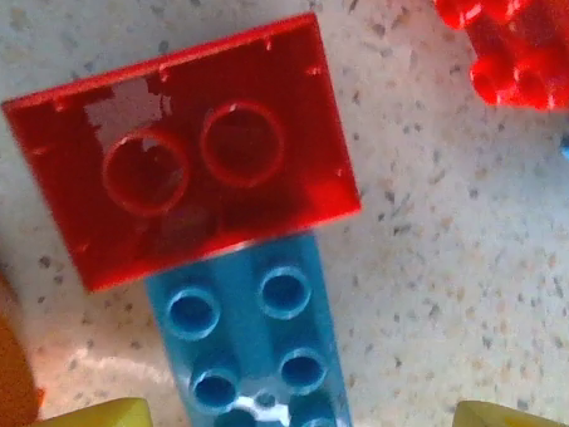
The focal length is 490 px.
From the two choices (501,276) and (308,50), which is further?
(501,276)

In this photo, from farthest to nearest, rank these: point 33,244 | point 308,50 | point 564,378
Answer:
1. point 564,378
2. point 33,244
3. point 308,50

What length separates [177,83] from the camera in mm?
74

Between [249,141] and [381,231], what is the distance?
0.139 ft

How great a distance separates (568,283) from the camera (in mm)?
116

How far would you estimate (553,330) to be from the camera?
11.9cm

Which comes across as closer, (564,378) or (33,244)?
(33,244)

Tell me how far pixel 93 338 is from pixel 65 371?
0.035 ft

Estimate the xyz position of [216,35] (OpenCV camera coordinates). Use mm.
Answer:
(-13, -33, 93)

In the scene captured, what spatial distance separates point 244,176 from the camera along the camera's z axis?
7.9 centimetres

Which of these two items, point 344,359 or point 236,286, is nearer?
point 236,286

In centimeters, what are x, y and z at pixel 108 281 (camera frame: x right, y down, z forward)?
(-2.9, 1.1, 8.0)

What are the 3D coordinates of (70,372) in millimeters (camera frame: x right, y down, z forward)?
(-48, 36, 108)

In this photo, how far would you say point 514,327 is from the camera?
11.7cm

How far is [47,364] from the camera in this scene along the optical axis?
107mm

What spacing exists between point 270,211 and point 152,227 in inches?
0.77

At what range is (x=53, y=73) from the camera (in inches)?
3.64

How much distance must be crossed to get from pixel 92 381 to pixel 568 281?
0.377ft

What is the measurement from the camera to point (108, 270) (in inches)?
3.16

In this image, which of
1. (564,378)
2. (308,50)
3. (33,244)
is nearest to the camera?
(308,50)

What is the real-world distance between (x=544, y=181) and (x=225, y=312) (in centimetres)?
7.6

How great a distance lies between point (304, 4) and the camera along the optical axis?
0.307 feet
